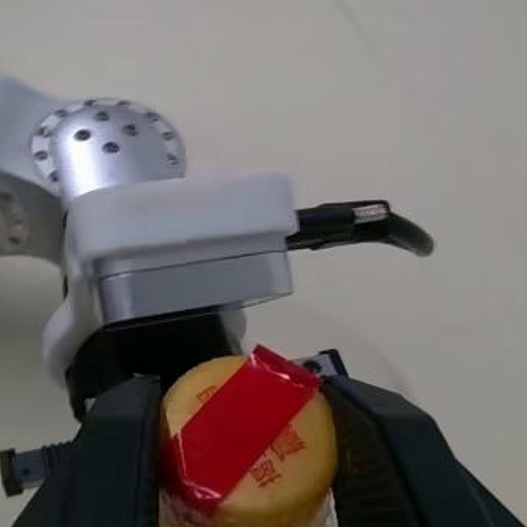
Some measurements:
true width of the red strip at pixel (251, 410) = 1.0 cm
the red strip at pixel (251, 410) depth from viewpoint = 8.9 cm
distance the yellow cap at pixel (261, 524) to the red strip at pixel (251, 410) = 1.6 cm
